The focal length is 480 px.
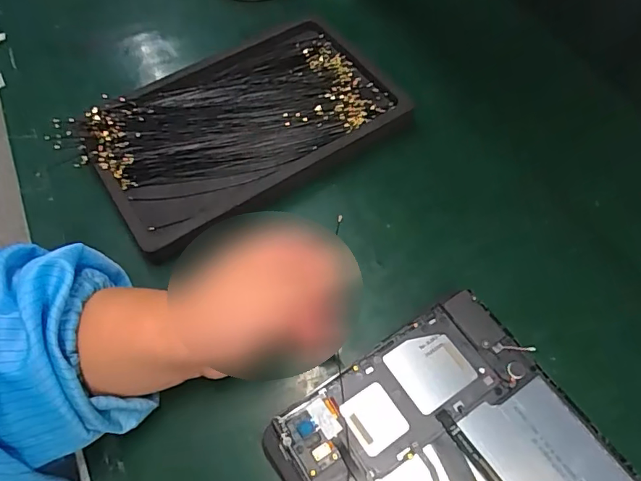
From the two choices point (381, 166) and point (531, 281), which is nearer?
point (531, 281)

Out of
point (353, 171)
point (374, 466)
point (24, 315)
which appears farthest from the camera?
point (353, 171)

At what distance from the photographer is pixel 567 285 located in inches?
13.31

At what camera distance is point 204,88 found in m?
0.422

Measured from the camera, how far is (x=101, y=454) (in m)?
0.296

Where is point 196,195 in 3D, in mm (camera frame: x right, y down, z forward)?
(-96, -35, 376)

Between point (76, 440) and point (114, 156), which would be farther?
point (114, 156)

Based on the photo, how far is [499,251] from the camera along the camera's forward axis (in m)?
0.353

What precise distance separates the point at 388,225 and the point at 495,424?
15.9 cm

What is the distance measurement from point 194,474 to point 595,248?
314 mm

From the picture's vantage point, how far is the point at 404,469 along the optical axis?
26.5cm

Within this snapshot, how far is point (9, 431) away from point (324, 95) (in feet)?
1.049

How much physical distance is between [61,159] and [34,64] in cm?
16.3

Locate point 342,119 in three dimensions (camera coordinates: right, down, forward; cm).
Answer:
(1.9, -10.1, 40.2)

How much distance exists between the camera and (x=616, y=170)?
409 mm

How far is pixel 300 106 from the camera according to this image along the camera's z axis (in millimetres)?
408

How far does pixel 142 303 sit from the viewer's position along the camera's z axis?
0.907ft

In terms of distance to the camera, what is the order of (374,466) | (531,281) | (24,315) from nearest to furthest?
(24,315) < (374,466) < (531,281)

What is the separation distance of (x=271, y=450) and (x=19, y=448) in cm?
13.1

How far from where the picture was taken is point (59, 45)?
0.493 metres

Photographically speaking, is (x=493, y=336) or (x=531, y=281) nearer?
(x=493, y=336)

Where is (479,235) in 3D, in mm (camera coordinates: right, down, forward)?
(119, -4, 361)

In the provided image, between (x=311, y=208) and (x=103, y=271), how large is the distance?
0.503ft
